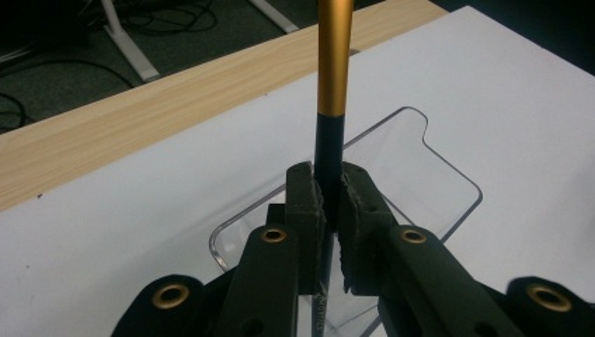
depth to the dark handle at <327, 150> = 0.093 meters
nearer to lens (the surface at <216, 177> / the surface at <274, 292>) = The surface at <274, 292>
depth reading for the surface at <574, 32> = 0.470 meters
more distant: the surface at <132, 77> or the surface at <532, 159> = The surface at <132, 77>
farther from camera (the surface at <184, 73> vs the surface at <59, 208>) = The surface at <184, 73>
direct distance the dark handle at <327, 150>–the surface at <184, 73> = 0.299 meters
